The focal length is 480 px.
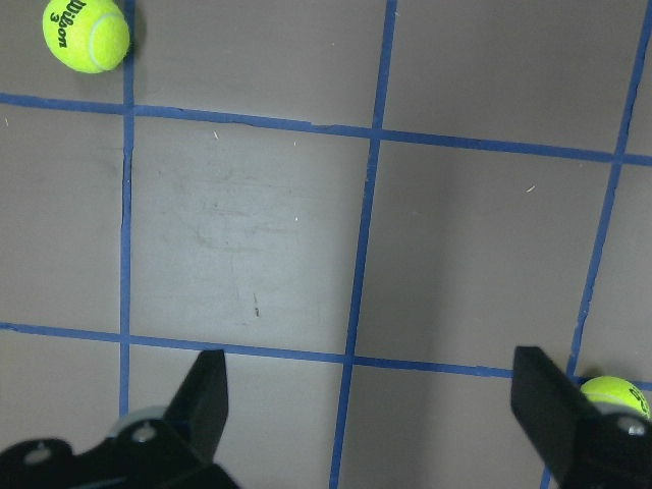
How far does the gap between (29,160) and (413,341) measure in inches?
16.82

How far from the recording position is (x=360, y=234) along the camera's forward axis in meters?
0.482

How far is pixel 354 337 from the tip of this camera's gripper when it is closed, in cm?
35.2

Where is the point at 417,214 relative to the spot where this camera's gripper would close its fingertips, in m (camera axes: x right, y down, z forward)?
(0.071, -0.067, 0.319)

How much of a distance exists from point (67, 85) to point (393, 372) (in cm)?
43.3

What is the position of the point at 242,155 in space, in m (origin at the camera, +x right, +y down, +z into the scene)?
(-0.089, -0.085, 0.465)

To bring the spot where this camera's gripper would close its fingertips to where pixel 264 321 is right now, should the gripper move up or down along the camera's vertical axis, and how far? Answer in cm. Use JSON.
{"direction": "down", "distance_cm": 4.4}

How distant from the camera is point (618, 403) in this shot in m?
0.455

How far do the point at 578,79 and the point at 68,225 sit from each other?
20.38 inches

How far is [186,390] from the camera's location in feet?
0.388

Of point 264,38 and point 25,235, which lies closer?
point 264,38

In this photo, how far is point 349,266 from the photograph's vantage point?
48.9 centimetres

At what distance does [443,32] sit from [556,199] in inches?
7.75

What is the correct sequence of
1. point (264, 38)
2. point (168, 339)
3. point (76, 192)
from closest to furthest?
1. point (264, 38)
2. point (76, 192)
3. point (168, 339)

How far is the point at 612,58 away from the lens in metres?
0.447

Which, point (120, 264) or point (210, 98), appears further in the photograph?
point (120, 264)

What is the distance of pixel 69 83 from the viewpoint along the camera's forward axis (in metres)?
0.450

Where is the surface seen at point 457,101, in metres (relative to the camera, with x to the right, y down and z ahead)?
(0.118, -0.135, 0.455)

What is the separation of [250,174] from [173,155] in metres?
0.076

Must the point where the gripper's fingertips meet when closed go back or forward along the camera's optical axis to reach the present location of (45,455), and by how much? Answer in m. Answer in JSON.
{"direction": "back", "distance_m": 0.068}

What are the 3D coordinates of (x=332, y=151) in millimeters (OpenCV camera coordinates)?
(-2, -89, 464)

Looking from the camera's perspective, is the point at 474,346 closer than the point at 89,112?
No

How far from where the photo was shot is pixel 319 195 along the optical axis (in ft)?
1.553

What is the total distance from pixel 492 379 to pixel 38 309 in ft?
1.601

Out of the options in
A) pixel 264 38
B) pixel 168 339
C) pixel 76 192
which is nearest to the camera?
pixel 264 38

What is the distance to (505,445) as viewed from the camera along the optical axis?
0.534 m

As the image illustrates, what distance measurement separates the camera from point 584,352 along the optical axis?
510 mm
